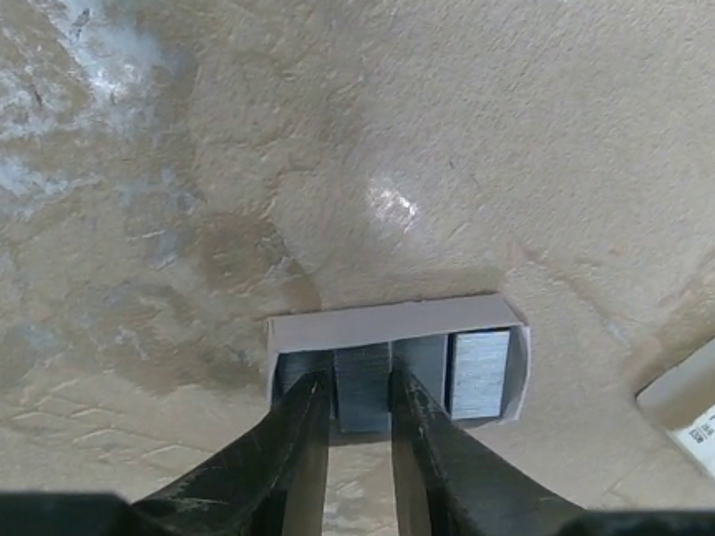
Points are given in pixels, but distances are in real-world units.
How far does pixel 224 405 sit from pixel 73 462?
0.041 meters

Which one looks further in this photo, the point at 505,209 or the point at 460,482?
the point at 505,209

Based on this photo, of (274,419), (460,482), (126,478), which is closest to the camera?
(460,482)

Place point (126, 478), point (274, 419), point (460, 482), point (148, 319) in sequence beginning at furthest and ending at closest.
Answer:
point (126, 478), point (148, 319), point (274, 419), point (460, 482)

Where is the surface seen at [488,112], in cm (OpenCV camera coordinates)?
(2.6, -3.1, 13.1)

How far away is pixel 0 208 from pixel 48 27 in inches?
1.41

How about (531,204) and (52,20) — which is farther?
(531,204)

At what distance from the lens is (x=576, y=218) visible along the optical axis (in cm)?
14.6

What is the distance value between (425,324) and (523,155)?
0.042 m

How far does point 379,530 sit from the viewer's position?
190mm

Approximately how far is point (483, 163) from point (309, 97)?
0.039 meters

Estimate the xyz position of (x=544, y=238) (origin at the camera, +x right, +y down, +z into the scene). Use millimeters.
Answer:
(42, -7, 147)

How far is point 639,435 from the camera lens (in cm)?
18.7

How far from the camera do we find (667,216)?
0.492 feet

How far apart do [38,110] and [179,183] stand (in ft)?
0.089

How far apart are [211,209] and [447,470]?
72 mm

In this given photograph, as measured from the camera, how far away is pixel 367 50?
121 mm

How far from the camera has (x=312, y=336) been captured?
0.143 m

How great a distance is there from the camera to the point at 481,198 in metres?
0.140

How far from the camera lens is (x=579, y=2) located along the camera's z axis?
123 millimetres

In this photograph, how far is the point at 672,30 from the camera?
0.421ft

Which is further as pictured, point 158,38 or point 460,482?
point 158,38

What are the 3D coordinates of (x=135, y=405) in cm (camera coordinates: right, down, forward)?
(-5.3, 3.3, 15.3)
